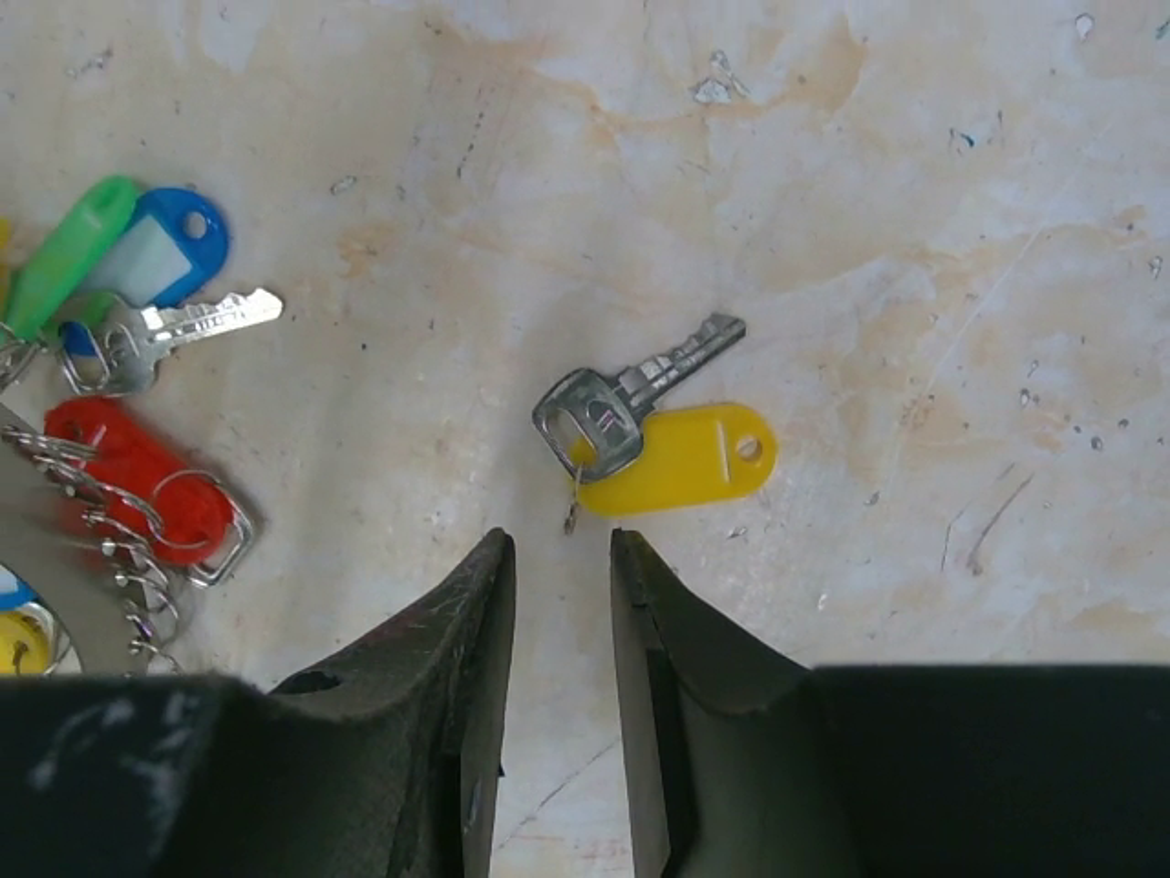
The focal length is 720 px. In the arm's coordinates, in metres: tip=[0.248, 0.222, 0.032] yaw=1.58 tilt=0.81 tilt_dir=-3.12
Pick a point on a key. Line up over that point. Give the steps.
Key: pixel (607, 406)
Spot straight below the gripper: (569, 524)
Gap right in the picture ≈ 0.008 m
Gap up in the picture ≈ 0.028 m
Picture right, in the arm's axes = (cos(yaw), sin(yaw)) = (cos(1.58), sin(1.58)) = (-0.009, 1.000)
Picture up, in the arm's axes = (-sin(yaw), cos(yaw)) = (-1.000, -0.009)
Move = gap right × picture right + gap up × picture up = 0.008 × (-0.009, 1.000) + 0.028 × (-1.000, -0.009) = (-0.028, 0.008) m
Target = tip + move = (0.248, 0.222) + (-0.028, 0.008) = (0.220, 0.230) m
Length of the move = √((-0.028)² + 0.008²) = 0.029 m
Lined up to begin with (within 0.02 m)? 0.029 ≥ 0.02, so no
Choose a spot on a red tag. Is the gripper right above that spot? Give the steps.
Red tag: pixel (136, 461)
Spot straight below the gripper: (569, 524)
Gap right in the picture ≈ -0.100 m
Gap up in the picture ≈ 0.015 m
Picture right, in the arm's axes = (cos(yaw), sin(yaw)) = (cos(1.58), sin(1.58)) = (-0.009, 1.000)
Picture up, in the arm's axes = (-sin(yaw), cos(yaw)) = (-1.000, -0.009)
Move = gap right × picture right + gap up × picture up = -0.100 × (-0.009, 1.000) + 0.015 × (-1.000, -0.009) = (-0.014, -0.100) m
Target = tip + move = (0.248, 0.222) + (-0.014, -0.100) = (0.234, 0.122) m
Length of the move = √((-0.014)² + (-0.100)²) = 0.101 m
Lined up (within 0.02 m)? 0.101 ≥ 0.02, so no
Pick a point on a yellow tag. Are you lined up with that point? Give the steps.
Yellow tag: pixel (713, 452)
Spot straight below the gripper: (569, 524)
Gap right in the picture ≈ 0.033 m
Gap up in the picture ≈ 0.018 m
Picture right, in the arm's axes = (cos(yaw), sin(yaw)) = (cos(1.58), sin(1.58)) = (-0.009, 1.000)
Picture up, in the arm's axes = (-sin(yaw), cos(yaw)) = (-1.000, -0.009)
Move = gap right × picture right + gap up × picture up = 0.033 × (-0.009, 1.000) + 0.018 × (-1.000, -0.009) = (-0.018, 0.033) m
Target = tip + move = (0.248, 0.222) + (-0.018, 0.033) = (0.230, 0.255) m
Length of the move = √((-0.018)² + 0.033²) = 0.038 m
Lined up (within 0.02 m)? 0.038 ≥ 0.02, so no
